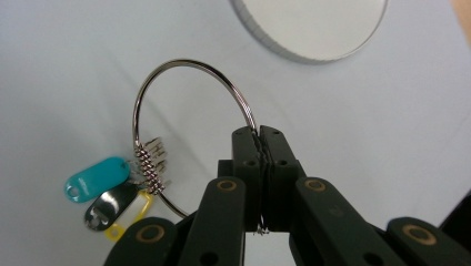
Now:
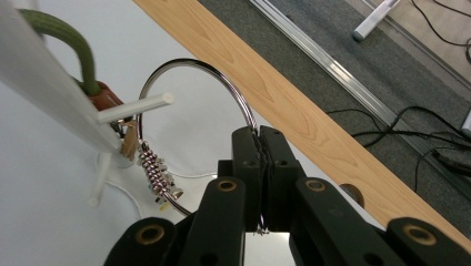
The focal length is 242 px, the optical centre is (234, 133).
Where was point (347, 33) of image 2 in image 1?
out of view
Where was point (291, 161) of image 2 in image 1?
on the gripper
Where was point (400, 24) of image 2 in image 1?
out of view
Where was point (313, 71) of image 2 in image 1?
out of view
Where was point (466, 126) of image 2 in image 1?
out of view
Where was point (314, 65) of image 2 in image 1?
out of view
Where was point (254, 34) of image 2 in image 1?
out of view
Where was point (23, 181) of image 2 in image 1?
out of view
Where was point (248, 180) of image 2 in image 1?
on the gripper
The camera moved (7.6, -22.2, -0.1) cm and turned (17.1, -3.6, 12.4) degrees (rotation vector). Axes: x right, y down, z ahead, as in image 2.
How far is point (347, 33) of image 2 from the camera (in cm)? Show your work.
Same point in image 1: out of view, so can't triangulate
Depth ≈ 129.0 cm
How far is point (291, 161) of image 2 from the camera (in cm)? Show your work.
Same point in image 1: it moves with the camera, so can't triangulate
Depth ≈ 8.4 cm
